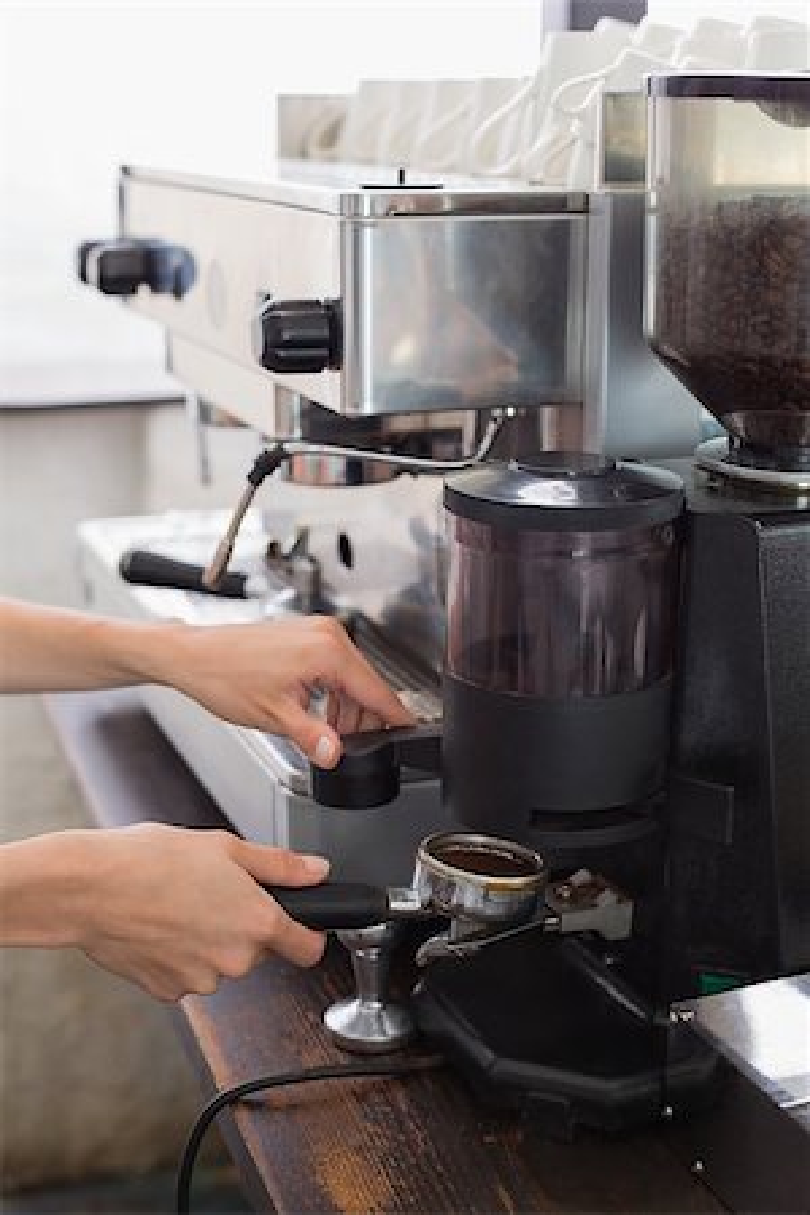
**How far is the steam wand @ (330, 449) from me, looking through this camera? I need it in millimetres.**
1745 mm

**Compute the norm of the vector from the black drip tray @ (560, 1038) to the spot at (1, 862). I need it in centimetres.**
35.2 cm

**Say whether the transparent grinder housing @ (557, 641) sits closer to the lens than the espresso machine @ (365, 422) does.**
yes

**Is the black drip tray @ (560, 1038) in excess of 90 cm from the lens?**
yes

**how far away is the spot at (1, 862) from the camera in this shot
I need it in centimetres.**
152.3 cm

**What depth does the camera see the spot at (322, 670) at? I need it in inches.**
67.7 in

